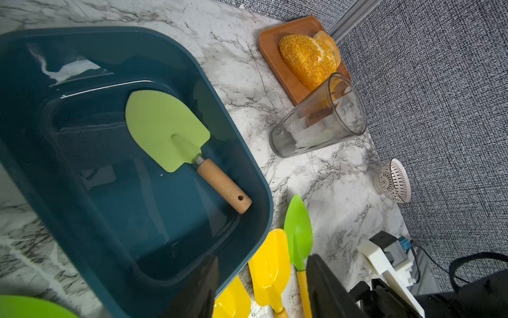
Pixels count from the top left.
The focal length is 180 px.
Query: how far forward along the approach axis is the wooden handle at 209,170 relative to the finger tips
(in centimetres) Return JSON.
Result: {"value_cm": 13.0}
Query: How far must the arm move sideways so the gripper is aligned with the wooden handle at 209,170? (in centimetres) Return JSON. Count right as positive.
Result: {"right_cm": -6.2}
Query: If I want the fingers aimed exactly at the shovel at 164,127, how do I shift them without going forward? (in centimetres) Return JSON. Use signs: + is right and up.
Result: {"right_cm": -11.6, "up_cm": 2.5}
